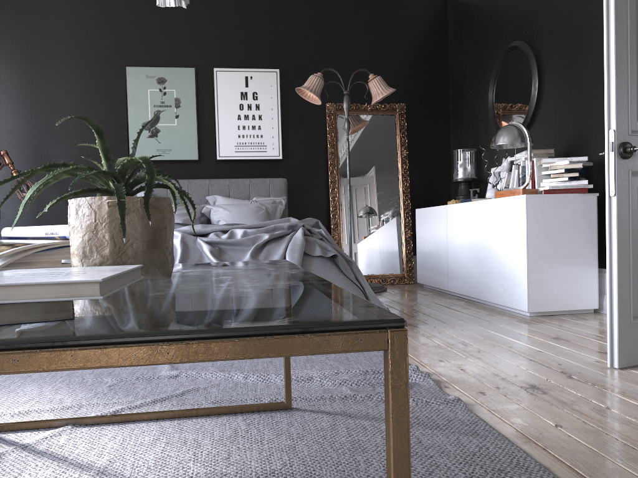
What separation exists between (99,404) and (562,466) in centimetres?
167

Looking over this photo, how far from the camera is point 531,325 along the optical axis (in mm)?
3649

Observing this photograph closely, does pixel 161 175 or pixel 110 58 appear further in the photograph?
pixel 110 58

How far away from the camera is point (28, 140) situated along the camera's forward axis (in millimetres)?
6129

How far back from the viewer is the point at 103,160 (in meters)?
1.28

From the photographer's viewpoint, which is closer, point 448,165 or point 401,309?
point 401,309

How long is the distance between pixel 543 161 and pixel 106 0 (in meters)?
5.06

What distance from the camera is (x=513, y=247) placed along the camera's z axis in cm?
411

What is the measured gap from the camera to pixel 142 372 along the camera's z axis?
2.68 metres

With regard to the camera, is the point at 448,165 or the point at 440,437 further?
the point at 448,165

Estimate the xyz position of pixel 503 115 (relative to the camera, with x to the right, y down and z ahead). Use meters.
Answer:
(1.83, -1.34, 5.48)

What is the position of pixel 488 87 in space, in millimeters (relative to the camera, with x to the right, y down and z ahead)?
(1789, -1715, 5822)

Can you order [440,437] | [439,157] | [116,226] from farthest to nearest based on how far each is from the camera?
[439,157]
[440,437]
[116,226]

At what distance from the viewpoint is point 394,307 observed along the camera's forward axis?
4670 mm

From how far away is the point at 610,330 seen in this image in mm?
2512

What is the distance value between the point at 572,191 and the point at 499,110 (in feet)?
6.07

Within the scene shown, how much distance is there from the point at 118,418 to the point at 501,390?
1479 millimetres

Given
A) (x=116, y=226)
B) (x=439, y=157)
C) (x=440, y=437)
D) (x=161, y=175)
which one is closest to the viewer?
(x=116, y=226)

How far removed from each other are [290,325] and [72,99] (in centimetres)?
646

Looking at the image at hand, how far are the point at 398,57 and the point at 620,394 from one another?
545 centimetres

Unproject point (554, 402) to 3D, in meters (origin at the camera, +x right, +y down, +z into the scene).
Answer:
(0.89, 0.57, 2.08)

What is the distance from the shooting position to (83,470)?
5.15 ft

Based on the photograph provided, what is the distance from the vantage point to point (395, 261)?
662 cm
